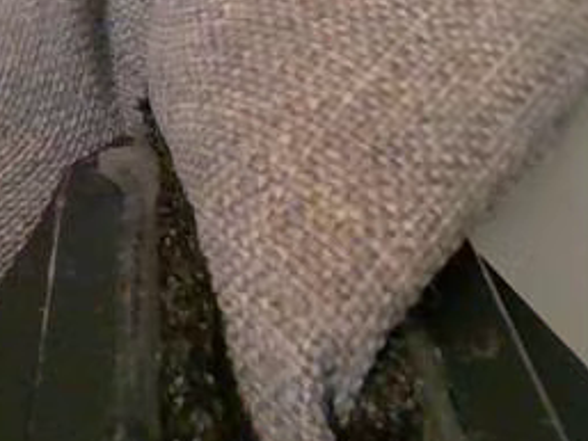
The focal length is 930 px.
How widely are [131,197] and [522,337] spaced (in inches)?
1.25

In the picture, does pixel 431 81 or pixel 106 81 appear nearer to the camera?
pixel 431 81

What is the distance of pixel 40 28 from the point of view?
9.8 centimetres

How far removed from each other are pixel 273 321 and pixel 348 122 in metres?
0.016

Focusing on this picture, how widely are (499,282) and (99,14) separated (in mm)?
52

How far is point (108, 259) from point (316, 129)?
0.019 meters

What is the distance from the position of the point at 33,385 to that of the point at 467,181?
0.111 feet

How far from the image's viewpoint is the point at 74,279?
0.070 metres

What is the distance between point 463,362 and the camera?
0.067 metres

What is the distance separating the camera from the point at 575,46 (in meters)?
0.079

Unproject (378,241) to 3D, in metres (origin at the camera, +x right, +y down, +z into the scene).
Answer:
(0.006, 0.001, 0.068)

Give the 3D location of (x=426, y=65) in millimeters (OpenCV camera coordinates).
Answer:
(10, -12, 74)

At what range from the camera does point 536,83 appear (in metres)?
0.076

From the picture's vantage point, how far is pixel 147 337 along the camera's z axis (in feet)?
0.215

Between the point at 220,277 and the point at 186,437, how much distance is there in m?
0.012

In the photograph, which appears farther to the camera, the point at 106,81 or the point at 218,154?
the point at 106,81

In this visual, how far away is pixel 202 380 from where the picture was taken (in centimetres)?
6.5

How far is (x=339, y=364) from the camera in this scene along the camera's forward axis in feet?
0.216

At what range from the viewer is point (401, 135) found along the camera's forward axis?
0.232ft

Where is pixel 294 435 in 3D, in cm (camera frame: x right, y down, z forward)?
(0.0, 1.4, 6.5)
